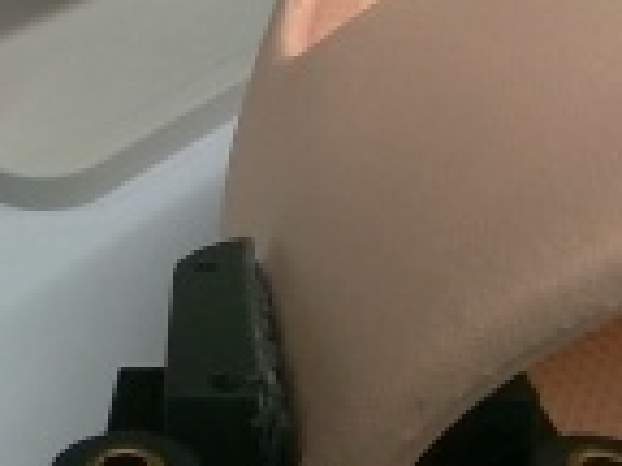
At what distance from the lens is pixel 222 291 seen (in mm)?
95

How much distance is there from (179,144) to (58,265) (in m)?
0.05

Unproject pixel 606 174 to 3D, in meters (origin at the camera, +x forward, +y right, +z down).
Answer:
(0.072, 0.022, -0.004)

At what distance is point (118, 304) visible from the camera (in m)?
0.22

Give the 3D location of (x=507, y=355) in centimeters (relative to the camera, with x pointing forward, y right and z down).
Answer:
(7.0, 1.4, 0.9)

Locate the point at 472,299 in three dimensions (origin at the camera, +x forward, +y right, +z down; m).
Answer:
(0.072, 0.012, 0.005)

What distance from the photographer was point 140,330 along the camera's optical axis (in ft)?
0.70

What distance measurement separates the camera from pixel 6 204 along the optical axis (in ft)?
0.76

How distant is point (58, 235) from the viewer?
0.23 m

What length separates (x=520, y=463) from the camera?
0.08 meters

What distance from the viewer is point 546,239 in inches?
2.80

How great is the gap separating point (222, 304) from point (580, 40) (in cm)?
4.1

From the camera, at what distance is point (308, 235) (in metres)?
0.10

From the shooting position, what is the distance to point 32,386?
200 millimetres
